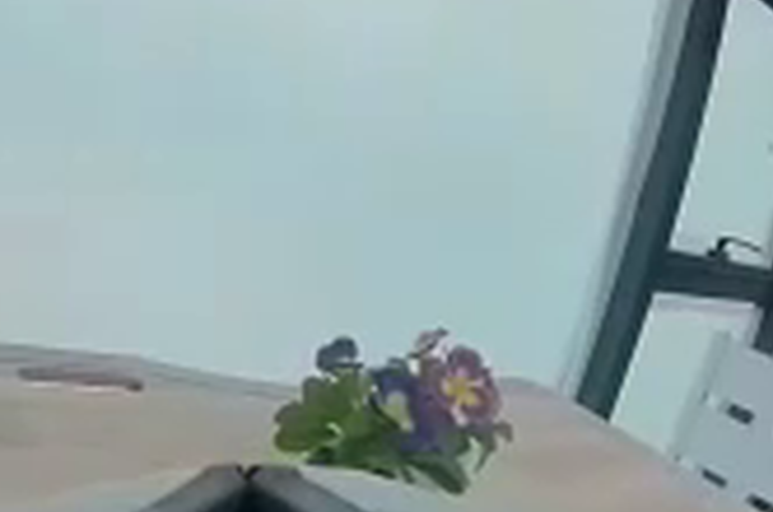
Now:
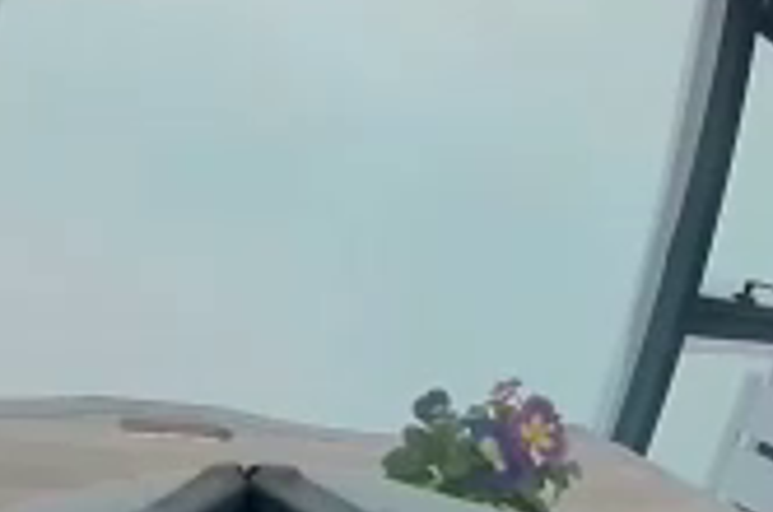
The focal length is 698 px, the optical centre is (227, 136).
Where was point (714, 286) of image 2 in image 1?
[685, 241]
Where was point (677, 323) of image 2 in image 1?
[645, 278]
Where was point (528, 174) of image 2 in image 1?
[488, 121]
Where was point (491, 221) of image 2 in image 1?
[447, 168]
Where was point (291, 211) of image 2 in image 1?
[231, 155]
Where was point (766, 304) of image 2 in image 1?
[739, 261]
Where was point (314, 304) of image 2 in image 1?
[257, 253]
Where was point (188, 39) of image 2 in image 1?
out of view
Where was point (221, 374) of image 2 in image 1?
[158, 325]
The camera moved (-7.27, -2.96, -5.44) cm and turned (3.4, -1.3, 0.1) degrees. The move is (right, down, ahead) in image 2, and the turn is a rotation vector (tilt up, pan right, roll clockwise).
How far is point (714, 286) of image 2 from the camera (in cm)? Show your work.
Match in image 1: (685, 241)
Lens distortion: too large to triangulate
Depth ~ 158.7 cm
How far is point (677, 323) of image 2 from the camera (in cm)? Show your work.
Match in image 1: (645, 278)
Lens distortion: too large to triangulate
Depth ~ 143.3 cm
